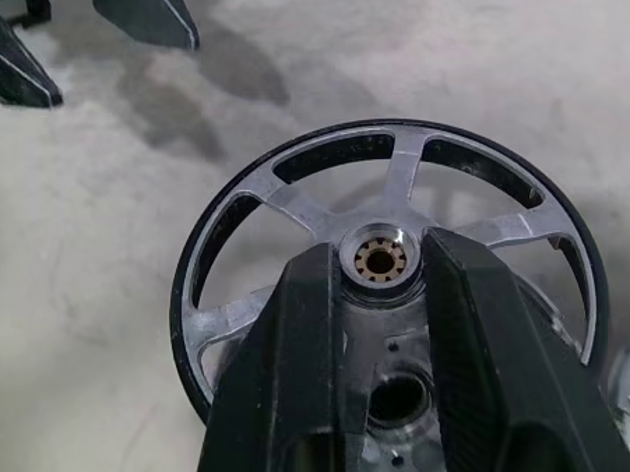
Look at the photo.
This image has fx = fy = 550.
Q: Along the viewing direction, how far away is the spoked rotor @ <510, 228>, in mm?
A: Around 109 mm.
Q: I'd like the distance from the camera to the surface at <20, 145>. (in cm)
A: It's 26.7 cm away.
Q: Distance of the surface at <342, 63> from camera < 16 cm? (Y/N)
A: N
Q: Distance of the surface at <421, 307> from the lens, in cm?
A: It's about 10.0 cm away.
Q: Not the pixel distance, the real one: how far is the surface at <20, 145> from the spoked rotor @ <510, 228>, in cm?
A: 24.4 cm or so.
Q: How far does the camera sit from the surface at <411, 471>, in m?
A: The surface at <411, 471> sits about 0.090 m away.
